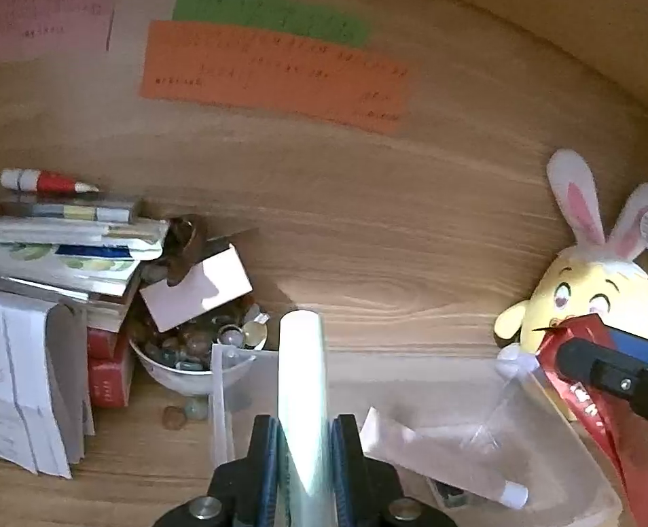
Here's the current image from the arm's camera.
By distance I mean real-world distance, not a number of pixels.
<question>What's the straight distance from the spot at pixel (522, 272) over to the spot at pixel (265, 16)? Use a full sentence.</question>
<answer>Between the spot at pixel (522, 272) and the spot at pixel (265, 16), the distance is 37.0 centimetres.</answer>
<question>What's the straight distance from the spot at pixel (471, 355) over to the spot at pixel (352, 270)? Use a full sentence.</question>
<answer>Between the spot at pixel (471, 355) and the spot at pixel (352, 270), the distance is 20.7 centimetres.</answer>
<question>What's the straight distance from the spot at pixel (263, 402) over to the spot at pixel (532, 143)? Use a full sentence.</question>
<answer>Between the spot at pixel (263, 402) and the spot at pixel (532, 143), the distance is 34.3 centimetres.</answer>
